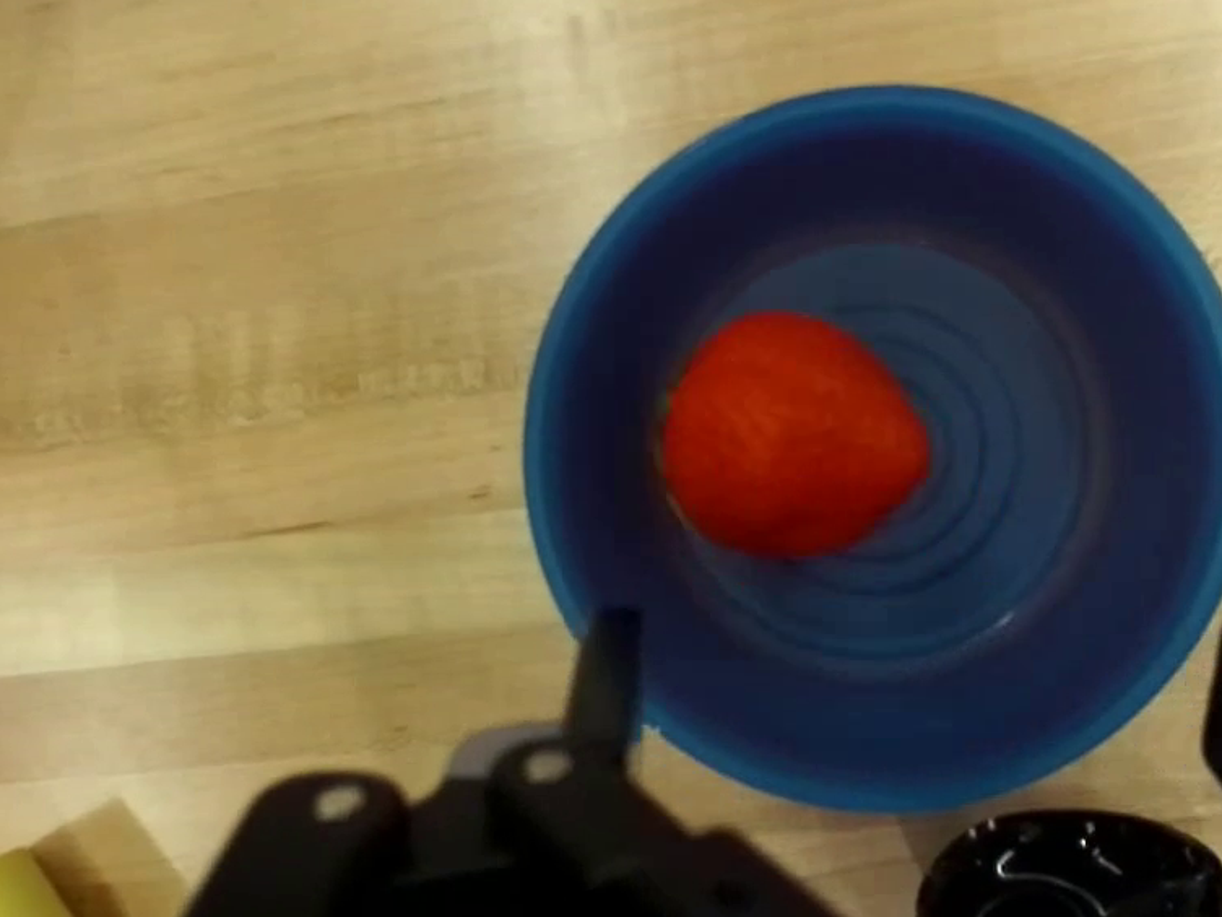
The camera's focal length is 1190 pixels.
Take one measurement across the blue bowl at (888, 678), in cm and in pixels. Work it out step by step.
Physical span ≈ 12.1 cm
Opposite edges: (657, 169), (1123, 722)
Span in pixels = sqrt((1123 - 657)^2 + (722 - 169)^2) = 723 px
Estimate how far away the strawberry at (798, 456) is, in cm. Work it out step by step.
Physical span ≈ 4.8 cm
Opposite edges: (695, 353), (871, 529)
Span in pixels = sqrt((871 - 695)^2 + (529 - 353)^2) = 249 px
Distance from the camera = focal length * physical span / span in pixels = 1190 * 4.8 / 249 = 22.9 cm
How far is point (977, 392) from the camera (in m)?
0.236
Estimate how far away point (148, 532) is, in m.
0.288
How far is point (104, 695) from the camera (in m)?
0.294
